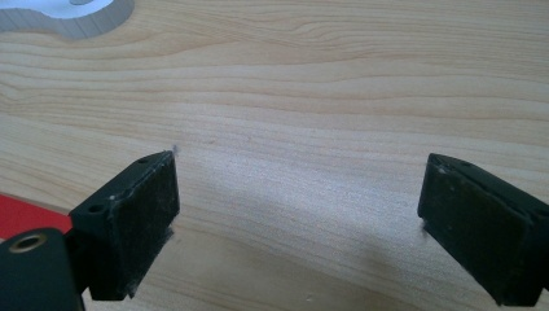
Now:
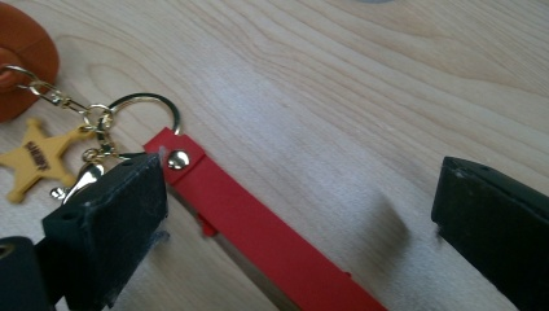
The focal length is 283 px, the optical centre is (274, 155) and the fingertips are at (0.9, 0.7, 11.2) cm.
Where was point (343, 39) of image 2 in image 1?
[78, 67]
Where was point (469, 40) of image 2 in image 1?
[177, 28]
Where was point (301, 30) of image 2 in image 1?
[45, 74]
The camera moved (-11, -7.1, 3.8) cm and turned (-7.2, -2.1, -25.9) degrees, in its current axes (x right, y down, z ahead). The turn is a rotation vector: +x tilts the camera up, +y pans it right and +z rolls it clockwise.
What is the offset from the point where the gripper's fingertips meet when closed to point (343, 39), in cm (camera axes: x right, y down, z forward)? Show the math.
In image 1: (78, 67)
Lens distortion: small
Without the rotation = (78, 67) rotated by (7.2, 2.1, 25.9) degrees = (148, -50)
Disparity in x = 148 − 343 = -195 px
Pixels from centre = 148 − 274 = -126 px
Depth = (focal length × move right − pixels from centre × move ahead) / disparity = (283 × (-11) − (-126) × 3.8) / (-195) = (-3113 − (-478.8)) / (-195) = -2634.2 / (-195) = 13.5 cm
Right of the camera = (x − centre x) × depth / focal length = (343 − 274) × 13.5 / 283 = 3.3 cm
Down from the camera = (y − centre y) × depth / focal length = (39 − 155) × 13.5 / 283 = -5.5 cm
Offset = (right, down, depth) − fingertips = (3.3, -5.5, 13.5) − (0.9, 0.7, 11.2) = (2.4, -6.2, 2.3) cm
If I closed now, would that point be between the fingertips? no
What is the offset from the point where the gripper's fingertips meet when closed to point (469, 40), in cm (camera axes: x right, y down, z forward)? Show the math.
In image 1: (177, 28)
Lens distortion: small
Without the rotation = (177, 28) rotated by (7.2, 2.1, 25.9) degrees = (259, -46)
Disparity in x = 259 − 469 = -210 px
Pixels from centre = 259 − 274 = -15 px
Depth = (focal length × move right − pixels from centre × move ahead) / disparity = (283 × (-11) − (-15) × 3.8) / (-210) = (-3113 − (-57)) / (-210) = -3056 / (-210) = 14.6 cm
Right of the camera = (x − centre x) × depth / focal length = (469 − 274) × 14.6 / 283 = 10.1 cm
Down from the camera = (y − centre y) × depth / focal length = (40 − 155) × 14.6 / 283 = -5.9 cm
Offset = (right, down, depth) − fingertips = (10.1, -5.9, 14.6) − (0.9, 0.7, 11.2) = (9.2, -6.6, 3.4) cm
If I closed now, would that point be between the fingertips? no
